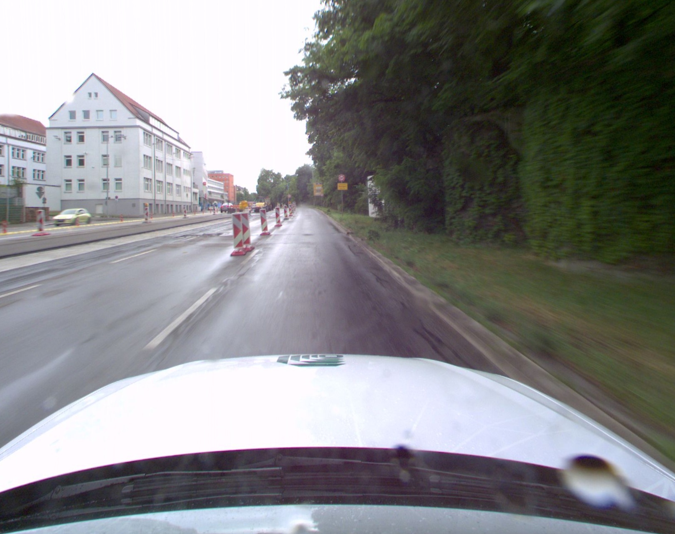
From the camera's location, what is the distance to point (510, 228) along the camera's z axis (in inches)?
466

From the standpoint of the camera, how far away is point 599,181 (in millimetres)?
7712

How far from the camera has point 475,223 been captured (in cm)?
1251

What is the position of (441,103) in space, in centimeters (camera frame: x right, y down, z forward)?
(291, -450, 1103)

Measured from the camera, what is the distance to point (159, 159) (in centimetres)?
6914

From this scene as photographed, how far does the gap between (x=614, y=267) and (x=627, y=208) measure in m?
1.13

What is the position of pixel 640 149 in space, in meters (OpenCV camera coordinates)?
(5.13, -2.00, 7.09)

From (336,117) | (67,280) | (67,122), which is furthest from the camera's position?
(67,122)

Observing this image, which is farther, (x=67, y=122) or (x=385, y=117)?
(x=67, y=122)

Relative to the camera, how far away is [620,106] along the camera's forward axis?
720 centimetres

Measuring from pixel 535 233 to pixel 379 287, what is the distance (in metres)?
4.50

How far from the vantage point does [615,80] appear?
7252mm

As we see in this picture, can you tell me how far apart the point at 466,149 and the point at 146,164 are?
6369 cm

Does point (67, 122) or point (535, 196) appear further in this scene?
point (67, 122)

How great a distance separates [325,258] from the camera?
36.2 ft

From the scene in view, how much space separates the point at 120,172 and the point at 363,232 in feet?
185

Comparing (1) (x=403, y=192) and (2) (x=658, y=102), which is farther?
(1) (x=403, y=192)

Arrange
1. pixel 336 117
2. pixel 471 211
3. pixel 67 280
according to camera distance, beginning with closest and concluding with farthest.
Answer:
1. pixel 67 280
2. pixel 471 211
3. pixel 336 117

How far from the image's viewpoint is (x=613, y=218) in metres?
7.70

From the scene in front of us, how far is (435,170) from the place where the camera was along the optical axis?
1646 centimetres

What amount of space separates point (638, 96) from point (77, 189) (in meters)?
70.2

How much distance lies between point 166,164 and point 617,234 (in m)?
77.2

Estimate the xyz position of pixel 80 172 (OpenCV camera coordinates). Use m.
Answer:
(-40.23, -14.36, 58.78)
